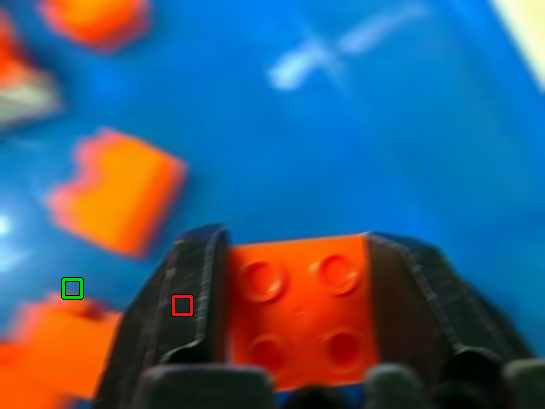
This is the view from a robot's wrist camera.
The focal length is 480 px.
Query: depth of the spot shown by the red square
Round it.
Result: 7 cm
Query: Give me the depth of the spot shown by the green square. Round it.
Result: 13 cm
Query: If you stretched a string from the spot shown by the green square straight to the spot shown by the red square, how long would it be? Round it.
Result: 7 cm
